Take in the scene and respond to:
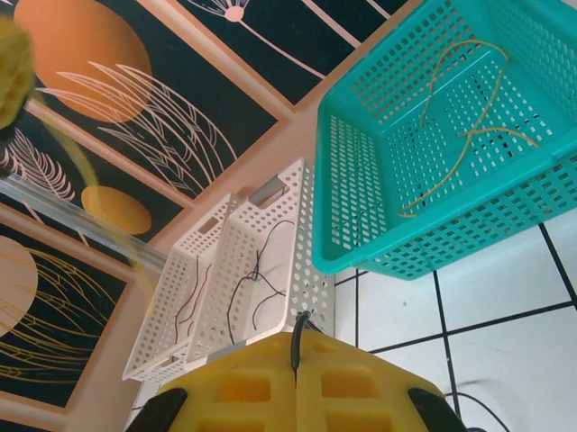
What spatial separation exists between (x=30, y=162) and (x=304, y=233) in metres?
0.722

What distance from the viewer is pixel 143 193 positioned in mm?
840

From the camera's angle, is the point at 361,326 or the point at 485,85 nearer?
the point at 361,326

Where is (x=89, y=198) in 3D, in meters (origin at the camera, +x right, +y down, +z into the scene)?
(-0.491, -0.053, 0.875)

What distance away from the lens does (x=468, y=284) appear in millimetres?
319

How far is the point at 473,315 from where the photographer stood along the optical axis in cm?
30.1

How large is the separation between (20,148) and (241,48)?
0.574m

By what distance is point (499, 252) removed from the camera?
1.027 ft

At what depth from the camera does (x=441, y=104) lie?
488mm

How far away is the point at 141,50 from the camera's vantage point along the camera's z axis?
0.582m

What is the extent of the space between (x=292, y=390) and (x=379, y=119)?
1.780 ft

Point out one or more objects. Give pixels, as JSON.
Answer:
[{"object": "thin black cable", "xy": [297, 326]}, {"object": "white basket", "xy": [311, 261]}]

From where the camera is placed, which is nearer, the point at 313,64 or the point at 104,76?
the point at 313,64

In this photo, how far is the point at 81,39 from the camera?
57.9 centimetres

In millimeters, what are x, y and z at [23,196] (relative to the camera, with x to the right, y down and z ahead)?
(-637, -56, 849)

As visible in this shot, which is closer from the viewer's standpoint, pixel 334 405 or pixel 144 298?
pixel 334 405

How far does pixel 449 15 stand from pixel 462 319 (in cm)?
38.0

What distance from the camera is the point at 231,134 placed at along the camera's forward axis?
0.683 m
